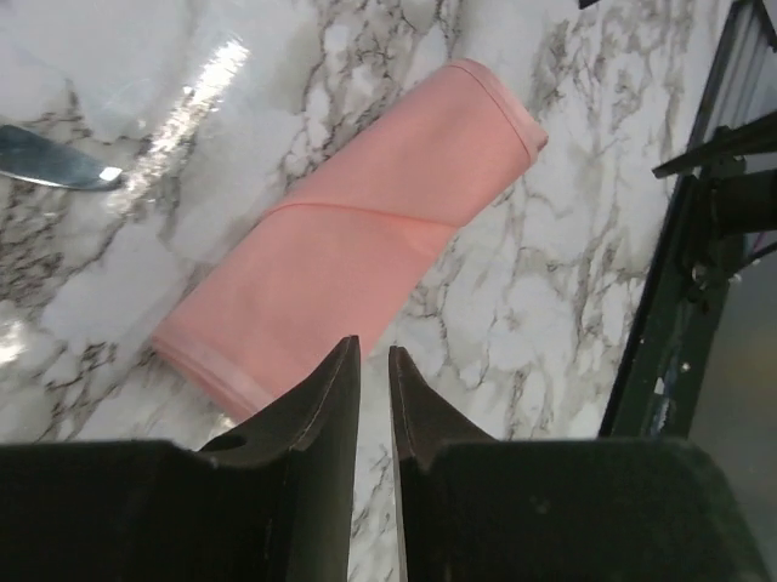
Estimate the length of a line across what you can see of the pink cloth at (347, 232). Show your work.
Real span ~ 8.2 cm
Edges: (298, 186), (410, 292)
Span in pixels = sqrt((410 - 298)**2 + (292 - 186)**2) = 154 px
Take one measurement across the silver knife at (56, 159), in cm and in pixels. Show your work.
Real span ~ 1.8 cm
Edges: (47, 185), (63, 144)
Span in pixels = sqrt((63 - 47)**2 + (185 - 144)**2) = 44 px
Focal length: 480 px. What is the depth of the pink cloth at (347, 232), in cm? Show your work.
Distance from the camera = focal length * real span / span in pixels = 480 * 8.2 / 154 = 25.6 cm
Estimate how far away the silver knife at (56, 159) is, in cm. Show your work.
Distance from the camera = focal length * real span / span in pixels = 480 * 1.8 / 44 = 19.6 cm
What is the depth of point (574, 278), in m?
0.38
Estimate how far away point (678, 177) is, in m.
0.49
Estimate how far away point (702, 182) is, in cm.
49.9
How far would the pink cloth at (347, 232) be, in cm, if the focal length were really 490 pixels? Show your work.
Distance from the camera = focal length * real span / span in pixels = 490 * 8.2 / 154 = 26.1 cm
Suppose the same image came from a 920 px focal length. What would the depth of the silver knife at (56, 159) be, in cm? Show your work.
Distance from the camera = focal length * real span / span in pixels = 920 * 1.8 / 44 = 37.6 cm
